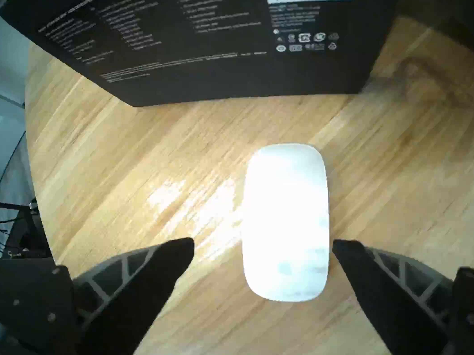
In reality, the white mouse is 0.062 m wide.
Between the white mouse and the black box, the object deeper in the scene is the white mouse.
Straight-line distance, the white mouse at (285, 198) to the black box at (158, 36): 0.129 m.
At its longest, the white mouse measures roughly 0.113 m.
